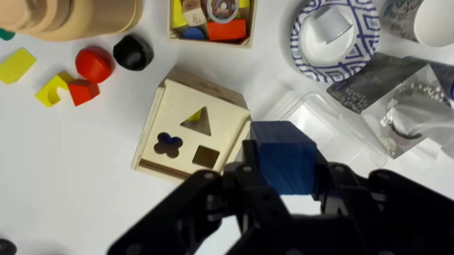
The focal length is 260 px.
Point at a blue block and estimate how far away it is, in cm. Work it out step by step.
Position in the image: (286, 147)
Edge pixels: (258, 158), (315, 158)
Size in the image = 315 - 258 = 57 px
Real size ~ 3.1 cm
Distance = focal length * real size / size in the image = 260 * 3.1 / 57 = 14.1 cm
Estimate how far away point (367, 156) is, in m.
0.57
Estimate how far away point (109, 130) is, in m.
0.52
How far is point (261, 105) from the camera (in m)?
0.52
